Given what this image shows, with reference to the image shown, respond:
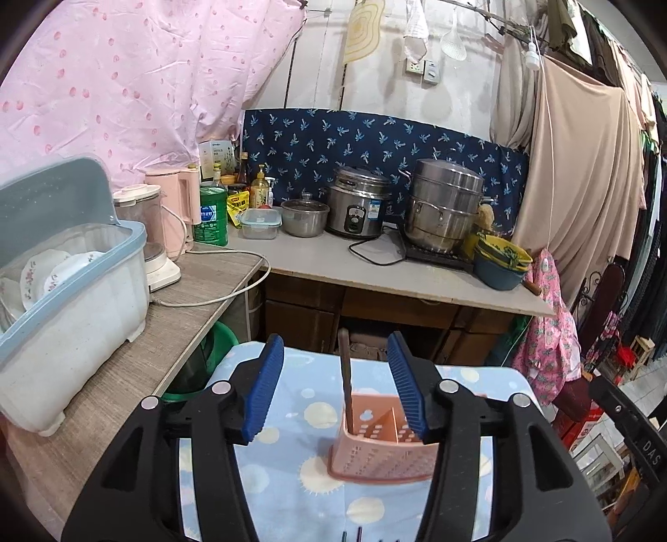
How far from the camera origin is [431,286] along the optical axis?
755 mm

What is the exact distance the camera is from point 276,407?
1.218 ft

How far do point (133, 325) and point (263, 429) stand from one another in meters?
0.275

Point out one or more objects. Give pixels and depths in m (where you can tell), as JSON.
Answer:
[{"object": "blue dotted cloth", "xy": [292, 417], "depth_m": 0.359}, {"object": "pink holder", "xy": [377, 450], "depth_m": 0.220}, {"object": "dark utensil", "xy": [345, 380]}]

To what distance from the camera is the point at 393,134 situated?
40.44 inches

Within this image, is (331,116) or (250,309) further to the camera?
(331,116)

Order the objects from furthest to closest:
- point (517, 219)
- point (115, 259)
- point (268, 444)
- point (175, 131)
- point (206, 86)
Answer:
1. point (517, 219)
2. point (206, 86)
3. point (175, 131)
4. point (268, 444)
5. point (115, 259)

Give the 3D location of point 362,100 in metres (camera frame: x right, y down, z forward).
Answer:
(0.141, -0.839, 1.064)

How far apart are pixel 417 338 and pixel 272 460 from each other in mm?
1013

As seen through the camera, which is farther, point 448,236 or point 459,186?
point 448,236

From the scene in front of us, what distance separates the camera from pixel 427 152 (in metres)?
1.040

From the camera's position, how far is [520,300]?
75.3cm

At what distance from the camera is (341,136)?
106.5 cm

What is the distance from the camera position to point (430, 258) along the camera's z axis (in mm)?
886

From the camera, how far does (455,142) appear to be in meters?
0.998

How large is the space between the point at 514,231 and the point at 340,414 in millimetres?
1159

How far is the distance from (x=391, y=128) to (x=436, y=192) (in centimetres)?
44.2

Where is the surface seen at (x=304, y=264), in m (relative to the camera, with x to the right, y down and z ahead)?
(-0.088, -0.016, 0.759)
